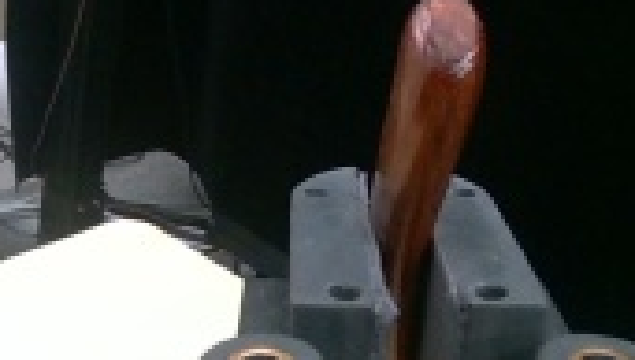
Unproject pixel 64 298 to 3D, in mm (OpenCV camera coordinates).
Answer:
(-163, 77, 516)

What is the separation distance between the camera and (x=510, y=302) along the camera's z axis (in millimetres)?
81

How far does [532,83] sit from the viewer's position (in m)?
1.139

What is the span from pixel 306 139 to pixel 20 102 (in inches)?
20.54

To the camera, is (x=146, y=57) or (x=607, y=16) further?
(x=146, y=57)

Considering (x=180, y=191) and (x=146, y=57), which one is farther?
(x=180, y=191)

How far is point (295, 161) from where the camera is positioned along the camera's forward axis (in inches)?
57.63

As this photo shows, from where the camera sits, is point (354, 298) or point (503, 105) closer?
point (354, 298)

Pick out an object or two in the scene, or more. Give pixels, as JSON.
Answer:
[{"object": "spoon handle", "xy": [425, 120]}]

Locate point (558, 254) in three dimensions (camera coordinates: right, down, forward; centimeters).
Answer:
(34.6, 10.7, 116.0)

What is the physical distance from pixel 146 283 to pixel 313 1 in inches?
35.66

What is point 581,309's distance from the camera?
3.784 ft

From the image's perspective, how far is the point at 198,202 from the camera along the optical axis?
1.707m

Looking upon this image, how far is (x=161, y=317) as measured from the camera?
0.520 m

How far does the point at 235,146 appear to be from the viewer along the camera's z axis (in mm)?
1558

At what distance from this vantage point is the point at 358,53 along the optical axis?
1.328 metres

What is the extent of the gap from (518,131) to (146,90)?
75.4cm

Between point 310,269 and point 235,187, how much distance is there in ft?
4.936
